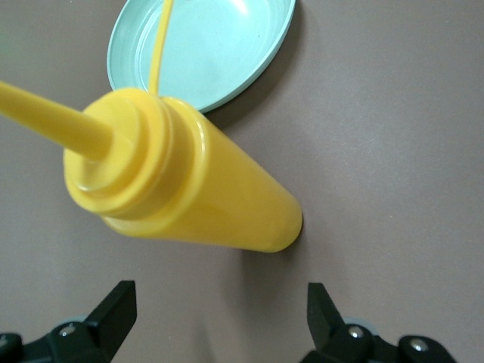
Which way is the yellow plastic squeeze bottle, left or right of the gripper jaws?
Left
How much up-down offset separates the yellow plastic squeeze bottle from the TCP's approach line in the tool frame?
74 millimeters up
